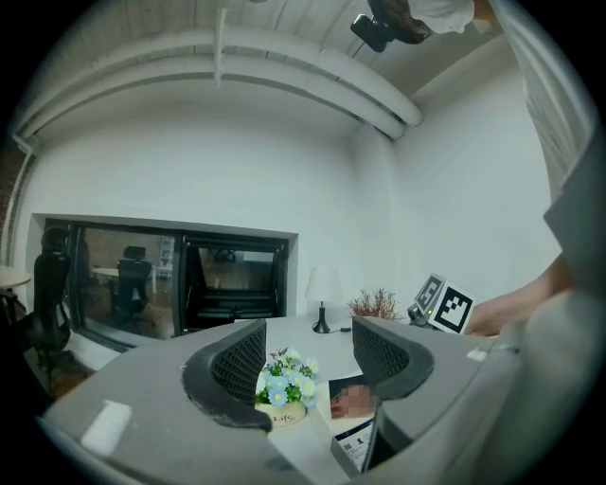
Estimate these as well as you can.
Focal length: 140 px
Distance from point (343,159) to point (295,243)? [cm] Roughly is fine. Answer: approx 101 cm
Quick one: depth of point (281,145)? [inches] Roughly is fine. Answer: Estimated at 43 in.
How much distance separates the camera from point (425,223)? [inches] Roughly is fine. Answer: The camera is 34 in from point (425,223).
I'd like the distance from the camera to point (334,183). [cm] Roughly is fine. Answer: Approximately 123 cm.
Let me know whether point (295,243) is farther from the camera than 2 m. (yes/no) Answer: no
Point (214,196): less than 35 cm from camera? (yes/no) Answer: no
